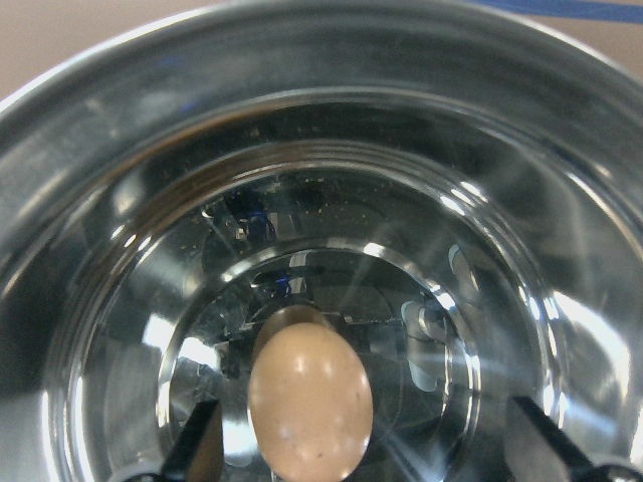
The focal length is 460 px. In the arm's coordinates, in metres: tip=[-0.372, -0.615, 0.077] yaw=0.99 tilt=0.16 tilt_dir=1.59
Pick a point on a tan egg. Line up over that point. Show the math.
Tan egg: at (308, 392)
Going straight down, the gripper lands at: (360, 409)
Error right in the image ≈ -0.018 m
Error up in the image ≈ 0.010 m
Image right, in the arm's axes = (cos(yaw), sin(yaw)) = (cos(0.99), sin(0.99)) = (0.549, 0.836)
Image up, in the arm's axes = (-sin(yaw), cos(yaw)) = (-0.836, 0.549)
Move = error right * image right + error up * image up = -0.018 * (0.549, 0.836) + 0.010 * (-0.836, 0.549) = (-0.018, -0.010) m
Target = tip + move = (-0.372, -0.615) + (-0.018, -0.010) = (-0.390, -0.625) m
Length of the move = sqrt((-0.018)^2 + (-0.010)^2) = 0.021 m
Lined up before moving (within 0.02 m)? 0.021 >= 0.02, so no
